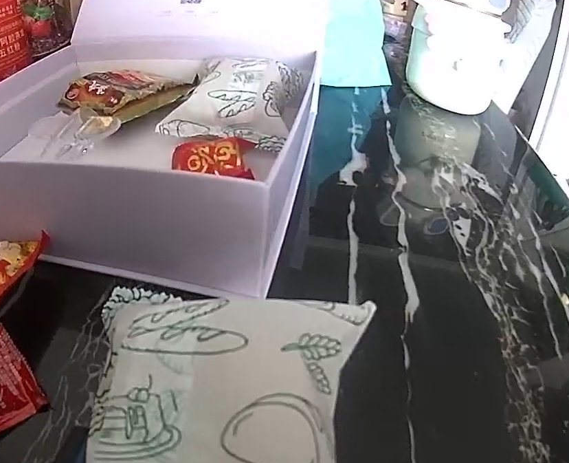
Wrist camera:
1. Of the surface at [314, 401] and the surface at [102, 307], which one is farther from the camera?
Of the surface at [102, 307] and the surface at [314, 401], the more remote from the camera is the surface at [102, 307].
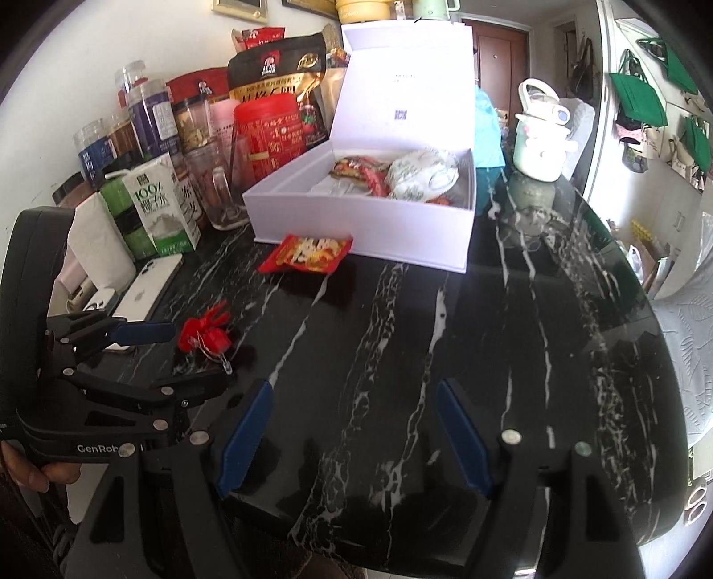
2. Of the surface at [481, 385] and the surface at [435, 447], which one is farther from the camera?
Of the surface at [435, 447] and the surface at [481, 385], the more remote from the camera is the surface at [481, 385].
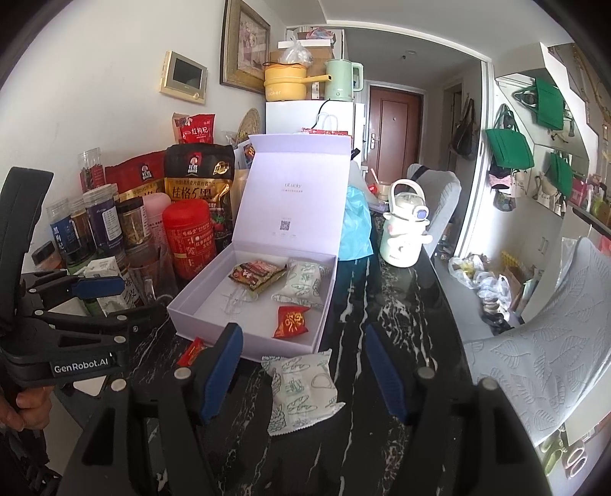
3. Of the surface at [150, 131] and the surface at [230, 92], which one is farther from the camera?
Of the surface at [230, 92] and the surface at [150, 131], the more remote from the camera is the surface at [230, 92].
